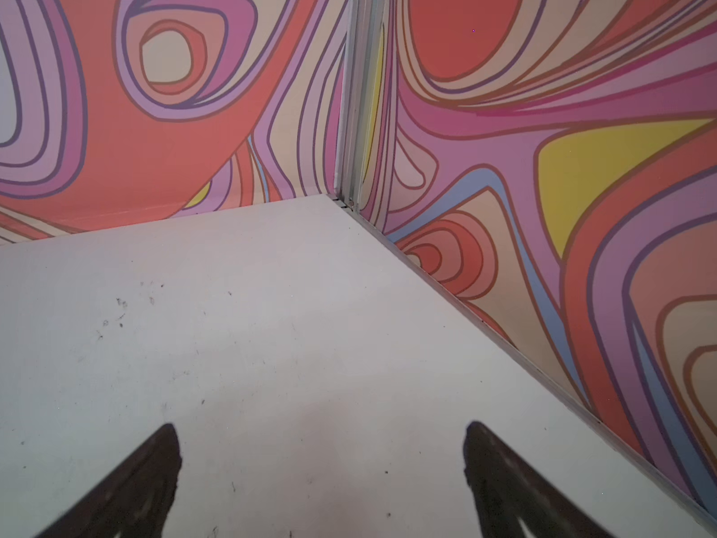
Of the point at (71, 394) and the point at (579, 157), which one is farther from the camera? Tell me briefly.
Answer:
The point at (579, 157), by depth.
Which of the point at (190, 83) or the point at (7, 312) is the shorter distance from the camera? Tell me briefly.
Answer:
The closer one is the point at (7, 312).
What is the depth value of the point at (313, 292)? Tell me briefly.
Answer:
It's about 0.312m away.
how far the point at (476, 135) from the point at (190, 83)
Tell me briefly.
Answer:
It comes to 0.354m.
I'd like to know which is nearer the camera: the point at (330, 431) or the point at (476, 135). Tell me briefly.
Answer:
The point at (330, 431), by the look of it.
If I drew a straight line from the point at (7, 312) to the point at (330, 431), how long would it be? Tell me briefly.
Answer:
The distance is about 0.307m.
